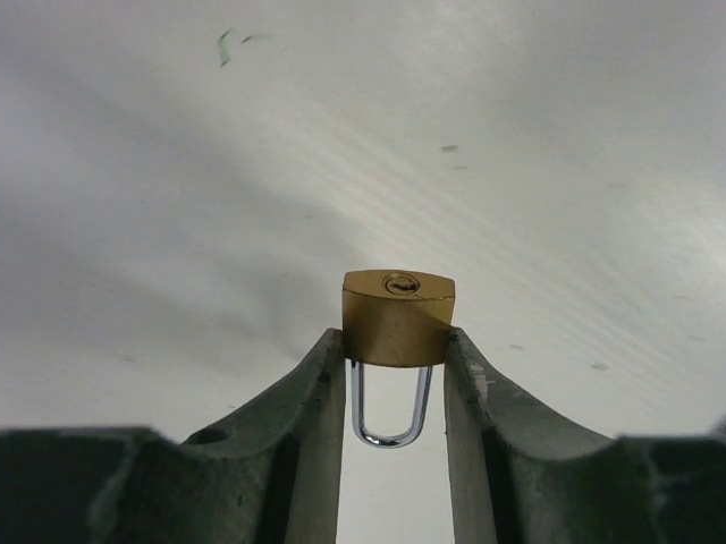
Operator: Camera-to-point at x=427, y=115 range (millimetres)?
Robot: 167 mm.
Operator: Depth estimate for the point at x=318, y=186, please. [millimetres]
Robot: 175 mm.
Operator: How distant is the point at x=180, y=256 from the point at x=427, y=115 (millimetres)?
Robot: 101 mm.
